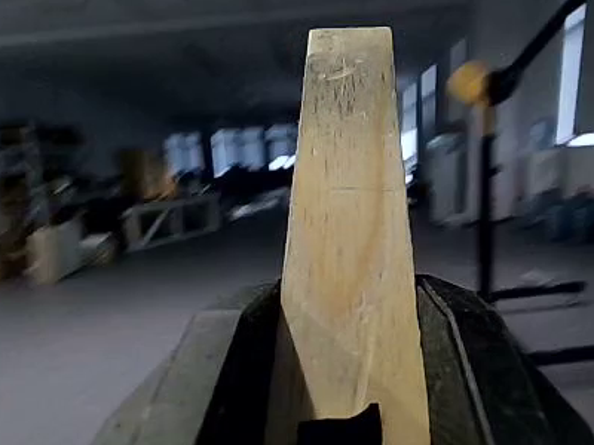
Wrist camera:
Does point <474, 383> lie beyond 4 cm of the camera? Answer: yep
Does point <369, 39> lie beyond 30 cm of the camera? Answer: nope
Does point <380, 106> lie beyond 20 cm of the camera? Answer: nope
Does point <429, 422> lie beyond 5 cm of the camera? Answer: yep
Does point <406, 423> lie beyond 10 cm of the camera? Answer: nope
Does point <324, 181> lie beyond 30 cm of the camera? Answer: nope
